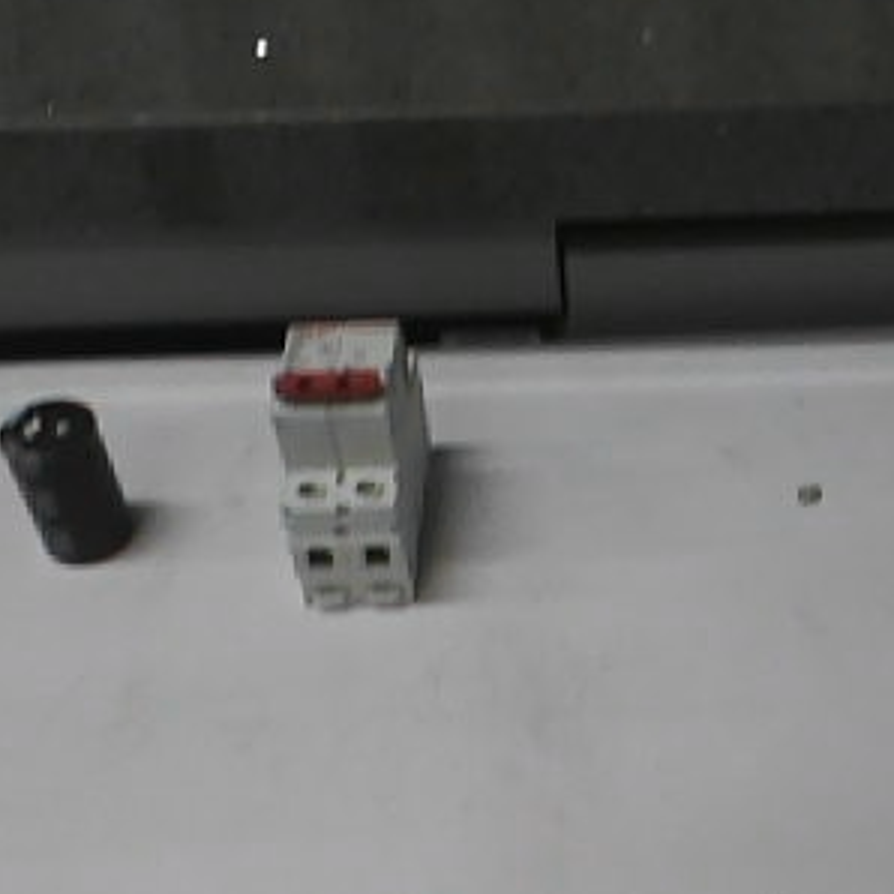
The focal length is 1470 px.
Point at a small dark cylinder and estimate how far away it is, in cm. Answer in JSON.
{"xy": [55, 451], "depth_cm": 45.9}
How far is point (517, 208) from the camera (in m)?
0.509
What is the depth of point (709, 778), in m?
0.417
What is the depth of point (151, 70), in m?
0.513
